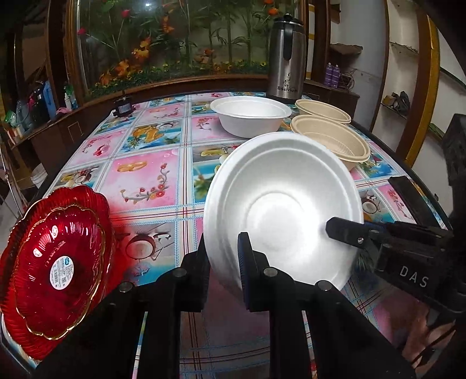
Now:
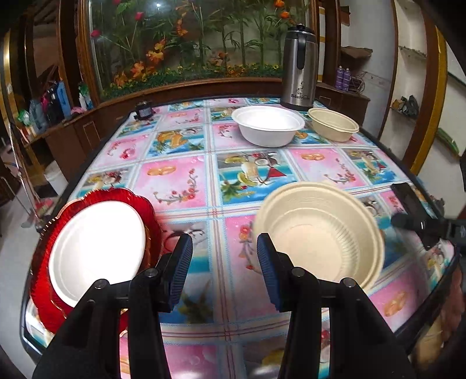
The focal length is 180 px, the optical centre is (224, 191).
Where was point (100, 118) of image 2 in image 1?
[84, 118]
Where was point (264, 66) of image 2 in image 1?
[251, 63]
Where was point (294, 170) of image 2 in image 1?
hidden
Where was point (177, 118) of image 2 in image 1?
[156, 113]
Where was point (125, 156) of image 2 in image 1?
[98, 153]
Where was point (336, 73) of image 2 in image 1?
[325, 70]
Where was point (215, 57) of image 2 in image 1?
[201, 54]
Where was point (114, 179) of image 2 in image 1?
[84, 177]
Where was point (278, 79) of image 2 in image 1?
[265, 76]
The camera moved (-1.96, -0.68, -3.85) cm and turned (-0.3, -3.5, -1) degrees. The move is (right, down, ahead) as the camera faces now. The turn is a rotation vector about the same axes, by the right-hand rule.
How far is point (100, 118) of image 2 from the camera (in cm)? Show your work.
Same point in image 1: (84, 118)
Lens distortion: too large to triangulate
Estimated depth ≈ 113.4 cm
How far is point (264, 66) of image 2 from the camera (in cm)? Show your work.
Same point in image 1: (251, 63)
Lens distortion: too large to triangulate
Estimated depth ≈ 115.5 cm
